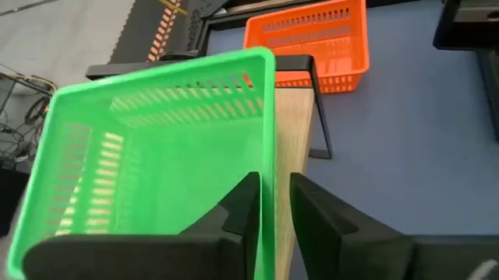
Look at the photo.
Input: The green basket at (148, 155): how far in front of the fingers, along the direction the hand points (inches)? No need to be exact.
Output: 4 in.
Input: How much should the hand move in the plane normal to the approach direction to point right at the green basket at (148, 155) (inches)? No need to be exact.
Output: Left 4 in; down 1 in.
